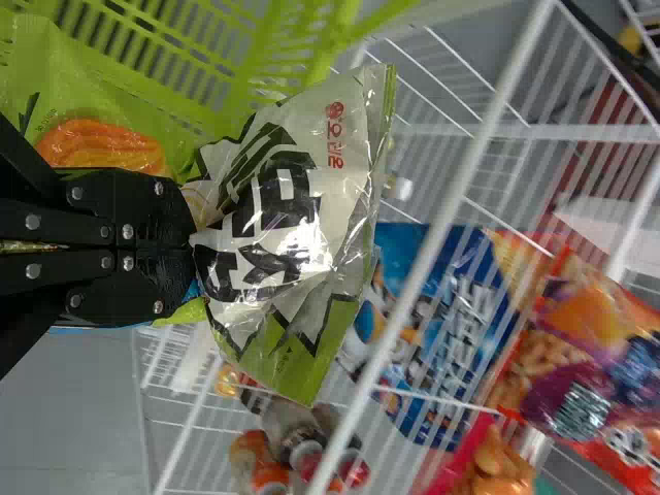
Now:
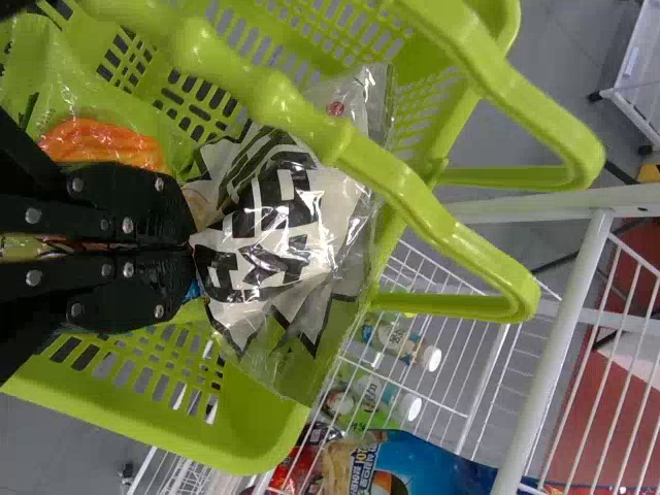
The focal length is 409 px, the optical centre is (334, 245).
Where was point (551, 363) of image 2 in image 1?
[495, 106]
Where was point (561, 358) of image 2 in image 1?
[504, 103]
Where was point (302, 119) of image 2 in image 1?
moved
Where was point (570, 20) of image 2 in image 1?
out of view
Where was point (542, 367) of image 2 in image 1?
[489, 110]
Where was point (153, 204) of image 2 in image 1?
on the gripper
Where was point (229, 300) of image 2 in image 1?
moved
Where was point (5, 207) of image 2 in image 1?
on the gripper
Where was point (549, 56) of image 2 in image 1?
out of view
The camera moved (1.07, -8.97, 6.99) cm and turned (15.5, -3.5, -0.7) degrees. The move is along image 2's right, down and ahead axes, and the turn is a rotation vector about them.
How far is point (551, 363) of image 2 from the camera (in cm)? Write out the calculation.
In image 1: (495, 106)
Lens distortion: small
Corrected for the turn = (495, 106) rotated by (-15.5, 3.5, 0.7) degrees = (516, 222)
Disparity in y = 222 - 363 = -141 px
Pixels from centre = 222 - 245 = -23 px
Depth = (focal length * move down - pixels from centre * move ahead) / disparity = (409 * (-8.97) - (-23) * 6.99) / (-141) = (-3668.73 - (-160.77)) / (-141) = -3507.96 / (-141) = 24.9 cm
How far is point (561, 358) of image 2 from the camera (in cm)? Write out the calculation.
In image 1: (504, 103)
Lens distortion: small
Corrected for the turn = (504, 103) rotated by (-15.5, 3.5, 0.7) degrees = (525, 219)
Disparity in y = 219 - 358 = -139 px
Pixels from centre = 219 - 245 = -26 px
Depth = (focal length * move down - pixels from centre * move ahead) / disparity = (409 * (-8.97) - (-26) * 6.99) / (-139) = (-3668.73 - (-181.74)) / (-139) = -3486.99 / (-139) = 25.1 cm
